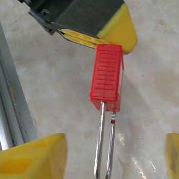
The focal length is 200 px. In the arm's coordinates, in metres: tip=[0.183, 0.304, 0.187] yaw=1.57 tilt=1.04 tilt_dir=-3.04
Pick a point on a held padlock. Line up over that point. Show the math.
Held padlock: at (107, 78)
Going straight down, the gripper lands at: (138, 178)
Gap right in the image ≈ -0.010 m
Gap up in the image ≈ 0.051 m
Image right, in the arm's axes = (cos(yaw), sin(yaw)) = (cos(1.57), sin(1.57)) = (0.001, 1.000)
Image up, in the arm's axes = (-sin(yaw), cos(yaw)) = (-1.000, 0.001)
Move = gap right × image right + gap up × image up = -0.010 × (0.001, 1.000) + 0.051 × (-1.000, 0.001) = (-0.051, -0.010) m
Target = tip + move = (0.183, 0.304) + (-0.051, -0.010) = (0.132, 0.294) m
Length of the move = √((-0.051)² + (-0.010)²) = 0.052 m
Lined up to begin with (within 0.02 m)? 0.052 ≥ 0.02, so no
